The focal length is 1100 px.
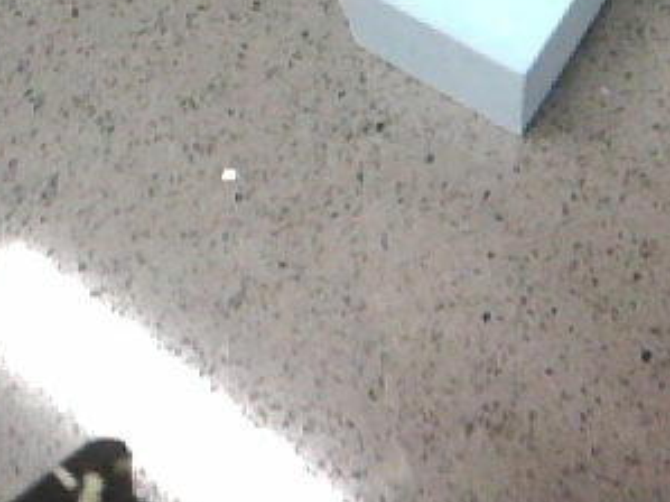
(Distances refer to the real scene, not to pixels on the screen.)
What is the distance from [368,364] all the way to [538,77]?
9.5cm

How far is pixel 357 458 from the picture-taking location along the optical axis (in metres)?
0.315

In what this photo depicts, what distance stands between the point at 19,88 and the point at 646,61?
7.44 inches

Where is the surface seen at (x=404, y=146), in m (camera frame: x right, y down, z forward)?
(0.021, -0.031, 0.327)

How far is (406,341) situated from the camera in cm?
31.8

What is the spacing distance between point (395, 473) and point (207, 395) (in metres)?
0.058

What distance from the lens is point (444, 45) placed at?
280 millimetres

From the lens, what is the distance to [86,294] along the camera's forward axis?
0.332 metres

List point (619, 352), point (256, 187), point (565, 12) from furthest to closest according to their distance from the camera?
1. point (256, 187)
2. point (619, 352)
3. point (565, 12)

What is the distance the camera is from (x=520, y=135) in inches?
12.60

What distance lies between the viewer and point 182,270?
0.330 metres

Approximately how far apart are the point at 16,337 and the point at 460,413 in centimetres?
12.9

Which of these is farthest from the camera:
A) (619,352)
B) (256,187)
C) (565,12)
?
(256,187)

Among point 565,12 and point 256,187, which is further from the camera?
point 256,187

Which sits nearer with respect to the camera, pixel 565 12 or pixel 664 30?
pixel 565 12

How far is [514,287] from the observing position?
0.317 m

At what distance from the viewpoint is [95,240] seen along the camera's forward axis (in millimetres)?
335

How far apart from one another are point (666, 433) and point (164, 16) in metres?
0.194

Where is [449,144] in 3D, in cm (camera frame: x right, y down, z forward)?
(3.4, -3.2, 32.6)

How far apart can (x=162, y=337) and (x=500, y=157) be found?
111 mm

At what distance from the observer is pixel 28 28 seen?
34.8 cm

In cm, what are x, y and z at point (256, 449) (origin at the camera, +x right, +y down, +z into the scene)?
(-2.2, 5.6, 31.9)
